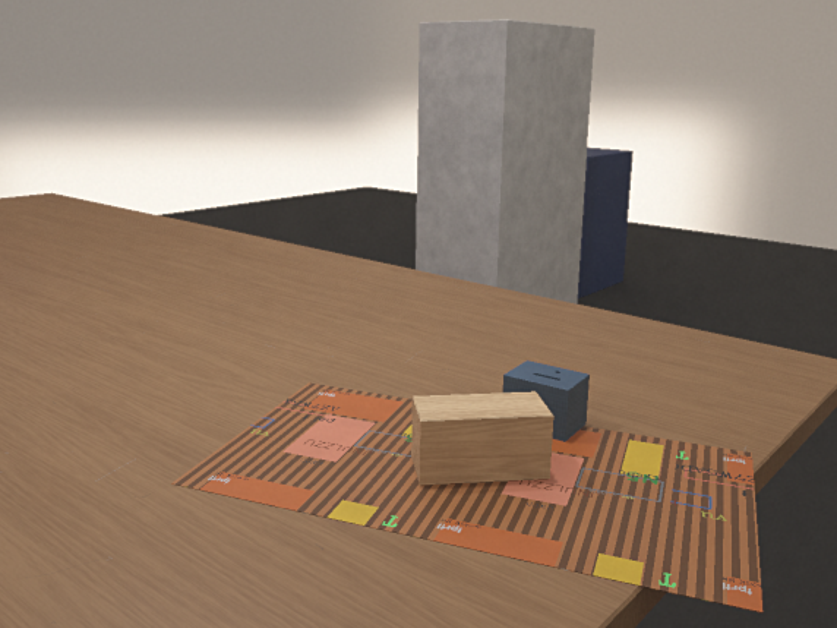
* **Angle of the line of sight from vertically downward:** 73 degrees
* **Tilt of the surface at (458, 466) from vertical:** 0 degrees
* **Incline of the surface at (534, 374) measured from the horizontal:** 1 degree
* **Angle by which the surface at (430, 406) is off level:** 0 degrees
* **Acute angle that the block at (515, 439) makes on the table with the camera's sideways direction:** 8 degrees
